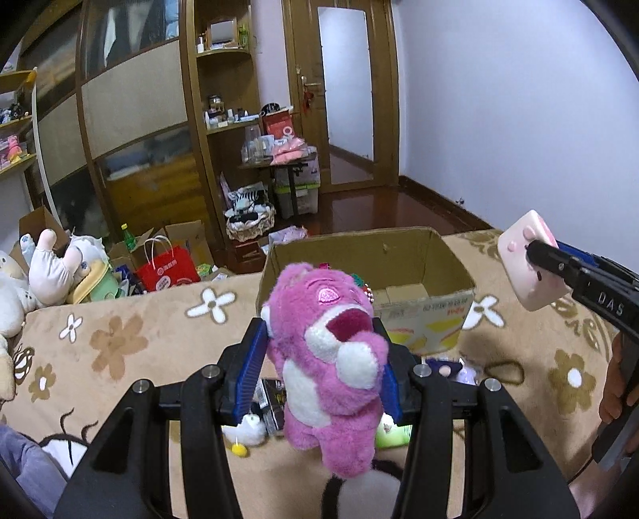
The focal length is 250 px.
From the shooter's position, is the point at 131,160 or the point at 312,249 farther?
the point at 131,160

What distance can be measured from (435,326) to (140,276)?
97.9 cm

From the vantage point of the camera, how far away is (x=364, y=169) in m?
2.031

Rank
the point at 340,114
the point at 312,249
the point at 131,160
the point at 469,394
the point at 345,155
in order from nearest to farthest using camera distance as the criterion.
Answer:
the point at 469,394
the point at 312,249
the point at 131,160
the point at 340,114
the point at 345,155

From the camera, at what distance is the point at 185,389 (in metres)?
0.062

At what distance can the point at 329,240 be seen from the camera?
1.138 ft

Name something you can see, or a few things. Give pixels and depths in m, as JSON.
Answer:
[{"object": "flowered blanket", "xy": [132, 339], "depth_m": 0.339}, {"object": "pink plush bear", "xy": [332, 359], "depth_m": 0.090}, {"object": "open cardboard box", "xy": [423, 256], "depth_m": 0.365}, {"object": "red bag", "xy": [168, 272], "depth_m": 0.844}]

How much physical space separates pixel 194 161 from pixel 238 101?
1.459 feet

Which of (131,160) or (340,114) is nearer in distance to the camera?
(131,160)

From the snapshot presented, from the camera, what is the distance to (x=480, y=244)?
0.471 metres

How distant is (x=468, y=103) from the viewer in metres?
1.084

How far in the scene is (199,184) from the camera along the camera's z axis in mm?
1206

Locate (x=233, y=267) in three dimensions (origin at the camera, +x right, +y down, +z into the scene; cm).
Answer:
(-43.0, 3.4, 123.7)

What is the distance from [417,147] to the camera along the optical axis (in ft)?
5.812

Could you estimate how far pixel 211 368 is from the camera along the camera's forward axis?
7.3 cm

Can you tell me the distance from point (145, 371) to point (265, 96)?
1.783 m

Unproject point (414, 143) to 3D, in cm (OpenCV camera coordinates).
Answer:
(82.5, -98.4, 179.3)

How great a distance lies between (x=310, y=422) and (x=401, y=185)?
7.571 ft
